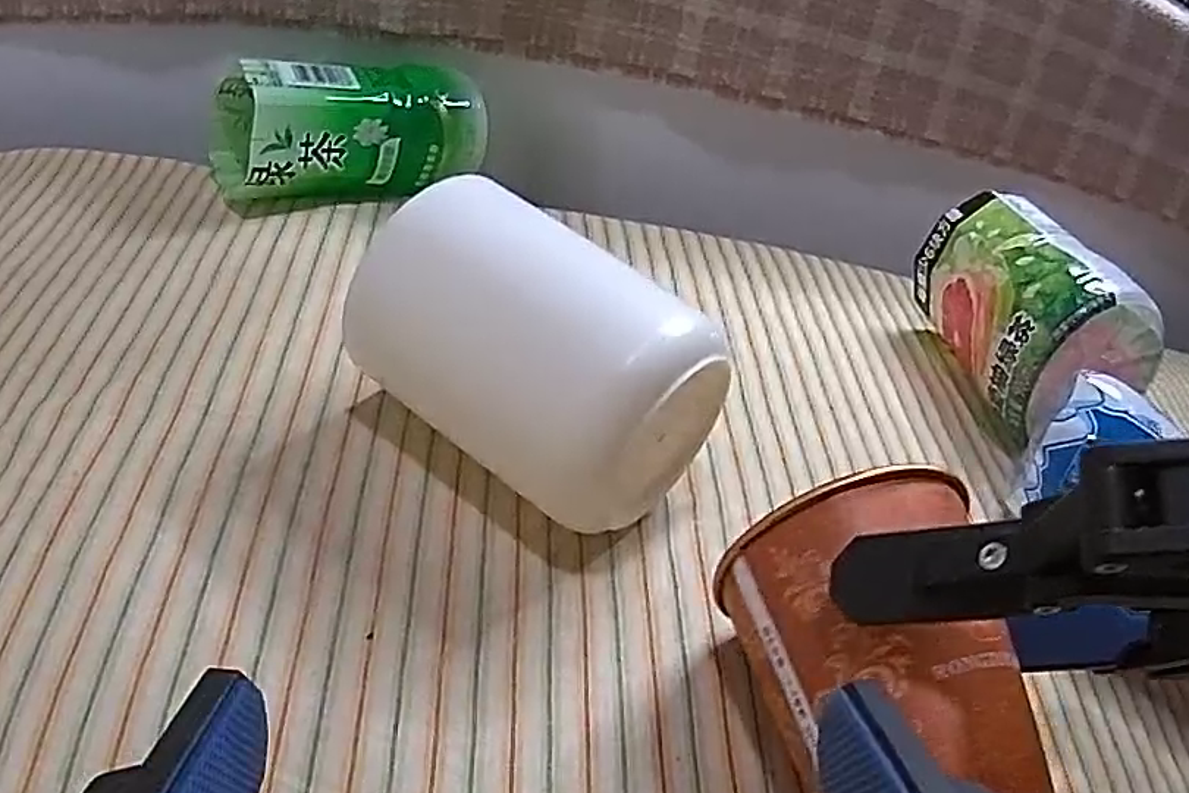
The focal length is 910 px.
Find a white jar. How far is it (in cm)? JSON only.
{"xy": [557, 364], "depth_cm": 22.6}
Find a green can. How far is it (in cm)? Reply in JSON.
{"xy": [295, 132], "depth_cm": 34.9}
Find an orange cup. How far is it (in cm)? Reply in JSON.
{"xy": [956, 682], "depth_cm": 17.5}
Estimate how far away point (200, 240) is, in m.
0.348
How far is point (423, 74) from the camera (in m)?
0.386
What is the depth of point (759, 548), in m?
0.209
